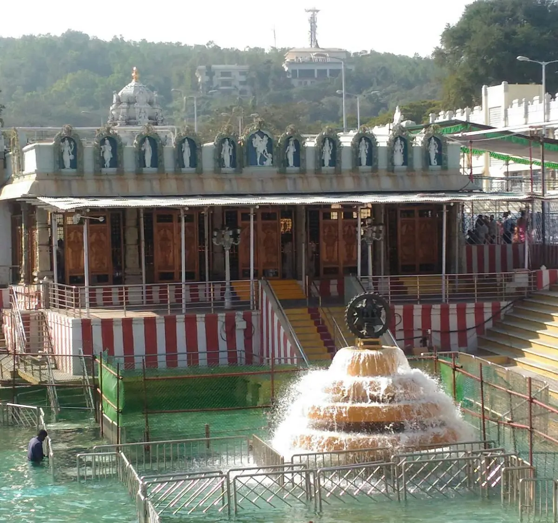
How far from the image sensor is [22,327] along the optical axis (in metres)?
30.6

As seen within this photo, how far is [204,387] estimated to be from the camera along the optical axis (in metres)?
24.4

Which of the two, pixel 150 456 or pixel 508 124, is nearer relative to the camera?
pixel 150 456

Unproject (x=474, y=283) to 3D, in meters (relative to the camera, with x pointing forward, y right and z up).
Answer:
(32.81, 5.42, -0.62)

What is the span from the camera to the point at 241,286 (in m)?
32.5

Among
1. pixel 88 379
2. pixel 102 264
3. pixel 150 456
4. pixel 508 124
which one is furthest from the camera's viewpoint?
pixel 508 124

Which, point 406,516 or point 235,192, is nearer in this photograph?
point 406,516

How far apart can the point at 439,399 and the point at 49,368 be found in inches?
406

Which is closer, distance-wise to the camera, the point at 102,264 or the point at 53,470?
the point at 53,470

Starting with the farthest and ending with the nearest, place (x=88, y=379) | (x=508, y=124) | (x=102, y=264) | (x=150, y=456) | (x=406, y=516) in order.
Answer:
(x=508, y=124), (x=102, y=264), (x=88, y=379), (x=150, y=456), (x=406, y=516)

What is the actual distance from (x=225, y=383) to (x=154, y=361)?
15.4 ft

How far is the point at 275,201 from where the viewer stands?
30172 millimetres

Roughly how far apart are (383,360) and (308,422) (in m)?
1.70

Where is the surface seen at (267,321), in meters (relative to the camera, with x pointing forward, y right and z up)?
(30.00, -0.29, -1.52)

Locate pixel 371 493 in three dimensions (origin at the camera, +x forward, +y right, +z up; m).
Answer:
(18.45, 1.45, -3.63)

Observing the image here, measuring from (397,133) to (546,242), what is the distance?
6062 millimetres

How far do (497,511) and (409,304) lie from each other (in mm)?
13325

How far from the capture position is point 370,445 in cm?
1959

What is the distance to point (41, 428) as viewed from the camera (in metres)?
23.8

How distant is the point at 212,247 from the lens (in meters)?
34.0

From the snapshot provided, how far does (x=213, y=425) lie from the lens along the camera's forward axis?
80.2 feet

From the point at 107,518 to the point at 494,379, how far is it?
8.55 m

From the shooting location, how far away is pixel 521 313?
30.7 metres
